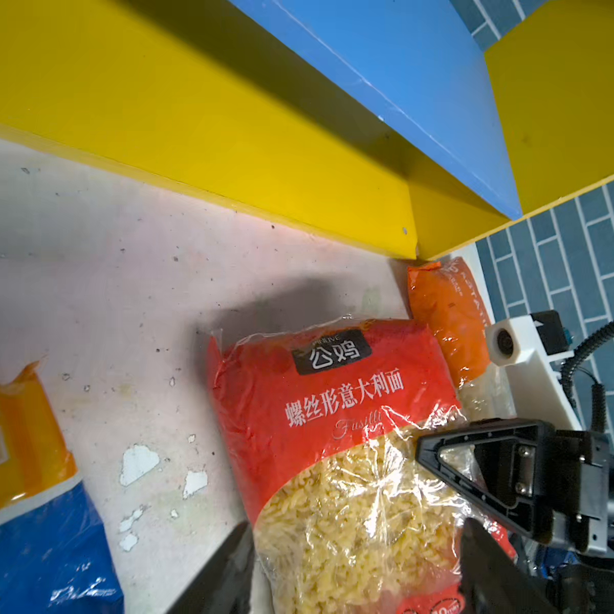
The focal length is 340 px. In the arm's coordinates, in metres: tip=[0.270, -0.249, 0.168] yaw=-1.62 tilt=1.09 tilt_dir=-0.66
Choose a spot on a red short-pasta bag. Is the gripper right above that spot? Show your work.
Red short-pasta bag: pixel (329, 397)
Where the gripper would land: (143, 502)
Offset right in the image ~ 0.062 m
Offset up in the image ~ 0.052 m
Image right, in the arm's axes = (cos(yaw), sin(yaw)) = (cos(-1.62), sin(-1.62)) = (-0.049, -0.999)
Image up, in the arm's axes = (-sin(yaw), cos(yaw)) = (0.999, -0.049)
Move = offset right * image right + offset up * image up = 0.062 * (-0.049, -0.999) + 0.052 * (0.999, -0.049) = (0.049, -0.064) m
New position = tip + move = (0.270, -0.249) + (0.049, -0.064) = (0.319, -0.313) m
Distance to move = sqrt(0.049**2 + (-0.064)**2) = 0.081 m
Lined up (within 0.02 m)? 0.081 >= 0.02, so no
